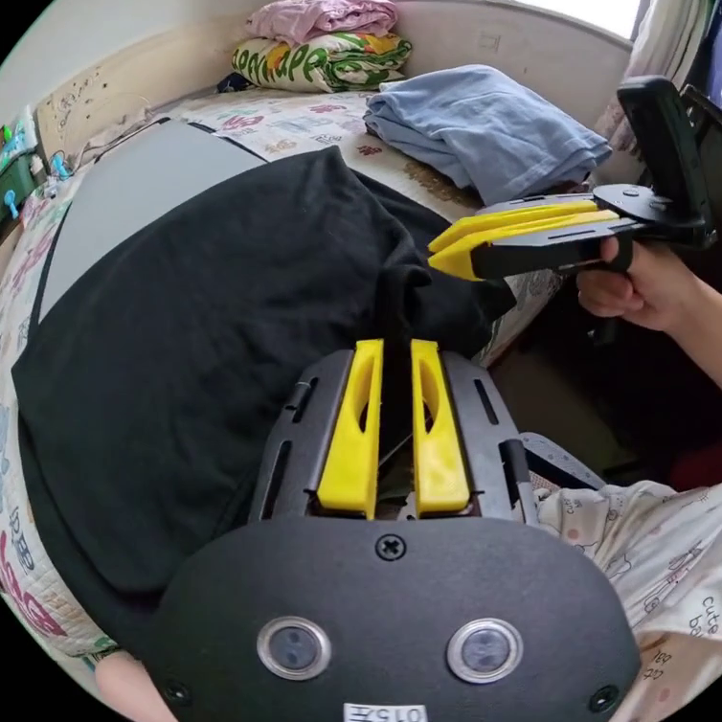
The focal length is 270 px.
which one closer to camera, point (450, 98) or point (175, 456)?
point (175, 456)

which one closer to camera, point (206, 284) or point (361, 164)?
point (206, 284)

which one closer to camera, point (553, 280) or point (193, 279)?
point (193, 279)

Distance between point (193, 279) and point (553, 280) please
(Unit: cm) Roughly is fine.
83

